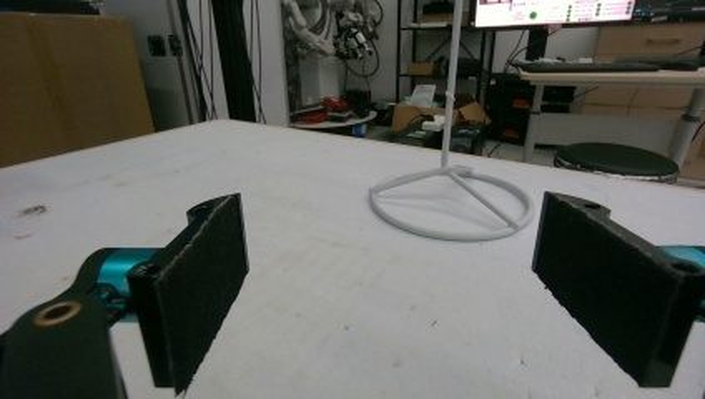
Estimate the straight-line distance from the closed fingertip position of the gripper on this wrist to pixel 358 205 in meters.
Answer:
0.200

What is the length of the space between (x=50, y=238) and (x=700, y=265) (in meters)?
0.359

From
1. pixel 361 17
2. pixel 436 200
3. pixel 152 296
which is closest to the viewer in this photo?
pixel 152 296

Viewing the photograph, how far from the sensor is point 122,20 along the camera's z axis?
168.9 cm

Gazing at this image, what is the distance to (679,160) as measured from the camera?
150.8 cm

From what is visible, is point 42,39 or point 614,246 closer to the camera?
point 614,246

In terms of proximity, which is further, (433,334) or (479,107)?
(479,107)

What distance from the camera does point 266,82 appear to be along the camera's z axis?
8.091 ft

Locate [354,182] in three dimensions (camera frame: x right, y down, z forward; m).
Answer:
(0.003, -0.017, 0.364)

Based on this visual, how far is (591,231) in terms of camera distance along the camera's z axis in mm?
81

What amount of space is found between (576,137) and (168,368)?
6.392 feet

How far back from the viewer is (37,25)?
1467mm

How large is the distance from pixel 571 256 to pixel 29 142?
2047mm

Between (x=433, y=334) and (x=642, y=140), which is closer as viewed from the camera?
(x=433, y=334)

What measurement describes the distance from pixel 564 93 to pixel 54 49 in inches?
101.63

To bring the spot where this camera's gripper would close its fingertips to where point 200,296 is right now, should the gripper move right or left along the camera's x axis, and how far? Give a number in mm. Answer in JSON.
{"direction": "left", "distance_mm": 41}

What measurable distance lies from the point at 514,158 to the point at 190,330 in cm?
249.4

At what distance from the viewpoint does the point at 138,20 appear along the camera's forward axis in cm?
206.9

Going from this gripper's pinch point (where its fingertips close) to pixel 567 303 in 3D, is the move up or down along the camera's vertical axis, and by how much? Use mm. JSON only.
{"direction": "down", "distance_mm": 20}

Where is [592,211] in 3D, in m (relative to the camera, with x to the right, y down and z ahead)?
(0.056, 0.003, 0.084)

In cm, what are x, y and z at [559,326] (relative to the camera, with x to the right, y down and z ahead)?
(10.4, 6.4, 18.0)

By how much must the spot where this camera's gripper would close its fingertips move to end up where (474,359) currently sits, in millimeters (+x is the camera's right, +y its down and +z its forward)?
(46, 66, 50)

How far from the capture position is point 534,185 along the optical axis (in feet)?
1.133

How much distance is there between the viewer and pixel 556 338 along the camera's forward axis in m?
0.172

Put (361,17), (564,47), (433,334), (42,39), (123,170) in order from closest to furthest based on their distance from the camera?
(433,334) → (123,170) → (42,39) → (564,47) → (361,17)

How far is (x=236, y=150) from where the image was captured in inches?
18.77

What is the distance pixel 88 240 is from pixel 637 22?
187.4cm
